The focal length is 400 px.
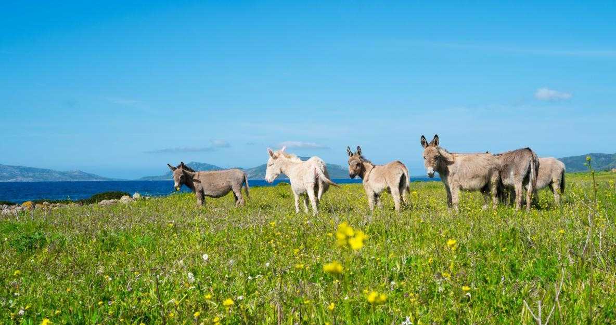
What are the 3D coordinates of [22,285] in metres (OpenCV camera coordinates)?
(-3.92, 1.70, 5.54)

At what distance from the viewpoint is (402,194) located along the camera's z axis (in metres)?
13.8

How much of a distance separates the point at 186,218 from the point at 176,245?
12.8 ft

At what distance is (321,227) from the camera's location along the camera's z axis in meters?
8.59

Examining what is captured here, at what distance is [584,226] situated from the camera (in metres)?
7.18

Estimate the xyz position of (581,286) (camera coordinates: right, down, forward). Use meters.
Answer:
(3.04, 1.38, 4.48)

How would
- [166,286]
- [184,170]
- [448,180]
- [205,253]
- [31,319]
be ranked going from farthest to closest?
[184,170] > [448,180] > [205,253] > [166,286] > [31,319]

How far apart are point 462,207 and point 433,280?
351 inches

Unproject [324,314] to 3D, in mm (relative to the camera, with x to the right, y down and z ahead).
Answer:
(157, 1416, 3750)

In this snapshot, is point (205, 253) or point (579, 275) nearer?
point (579, 275)

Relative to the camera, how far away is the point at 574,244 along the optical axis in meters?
5.96

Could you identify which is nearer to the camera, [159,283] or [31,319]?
[31,319]

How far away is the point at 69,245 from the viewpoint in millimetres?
8141

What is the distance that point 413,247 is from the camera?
22.0 ft

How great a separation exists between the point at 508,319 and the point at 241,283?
3.01 metres

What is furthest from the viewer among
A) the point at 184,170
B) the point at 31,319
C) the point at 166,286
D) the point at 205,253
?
the point at 184,170

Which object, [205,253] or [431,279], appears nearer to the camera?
[431,279]

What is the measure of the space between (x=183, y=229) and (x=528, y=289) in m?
7.34

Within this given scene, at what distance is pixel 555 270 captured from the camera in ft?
16.4

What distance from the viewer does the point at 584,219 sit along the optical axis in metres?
7.91

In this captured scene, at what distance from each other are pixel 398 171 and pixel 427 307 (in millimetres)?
9431

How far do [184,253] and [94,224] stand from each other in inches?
194

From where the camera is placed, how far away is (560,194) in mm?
13750
